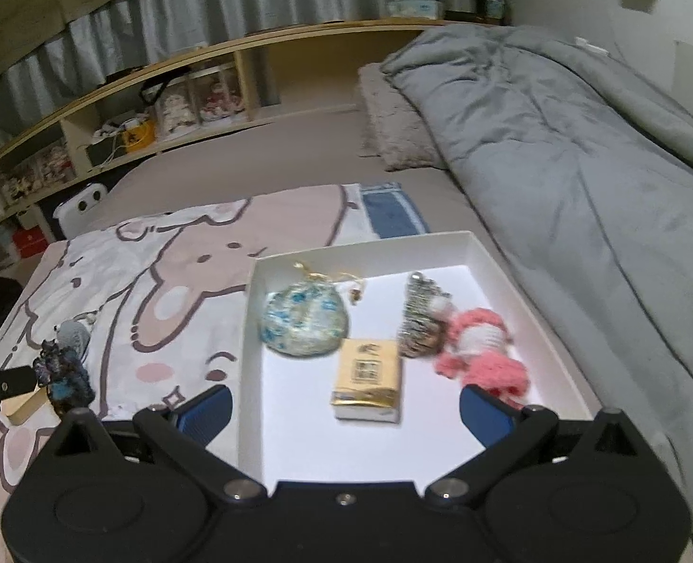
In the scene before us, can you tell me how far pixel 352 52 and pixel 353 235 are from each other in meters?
1.015

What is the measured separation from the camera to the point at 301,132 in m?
0.948

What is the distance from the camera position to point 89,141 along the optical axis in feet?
3.395

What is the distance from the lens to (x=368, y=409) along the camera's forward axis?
0.906ft

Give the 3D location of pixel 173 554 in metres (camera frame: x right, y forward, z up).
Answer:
(-0.025, 0.034, -0.039)

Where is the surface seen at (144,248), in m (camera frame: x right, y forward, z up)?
(-0.365, 0.561, 0.064)

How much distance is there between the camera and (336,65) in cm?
115.4

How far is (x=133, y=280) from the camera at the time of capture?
492 millimetres

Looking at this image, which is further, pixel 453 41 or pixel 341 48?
pixel 341 48

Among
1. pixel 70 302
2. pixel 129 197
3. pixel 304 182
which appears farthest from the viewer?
pixel 129 197

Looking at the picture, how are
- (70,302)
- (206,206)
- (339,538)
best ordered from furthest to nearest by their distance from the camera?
(206,206)
(70,302)
(339,538)

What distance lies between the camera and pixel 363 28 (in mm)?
866

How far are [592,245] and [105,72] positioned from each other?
1.719 m

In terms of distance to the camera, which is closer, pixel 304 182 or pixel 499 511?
pixel 499 511

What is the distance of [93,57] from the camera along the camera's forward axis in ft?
3.157

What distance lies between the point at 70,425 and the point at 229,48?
3.693 ft

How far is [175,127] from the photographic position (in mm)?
1062

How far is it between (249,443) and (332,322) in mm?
147

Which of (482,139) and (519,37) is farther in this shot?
(519,37)

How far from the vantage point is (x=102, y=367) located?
1.177 ft

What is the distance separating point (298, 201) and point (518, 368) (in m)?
0.456

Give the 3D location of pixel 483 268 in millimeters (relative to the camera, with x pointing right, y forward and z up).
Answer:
(162, 395, 17)

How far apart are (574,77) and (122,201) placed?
3.656 ft
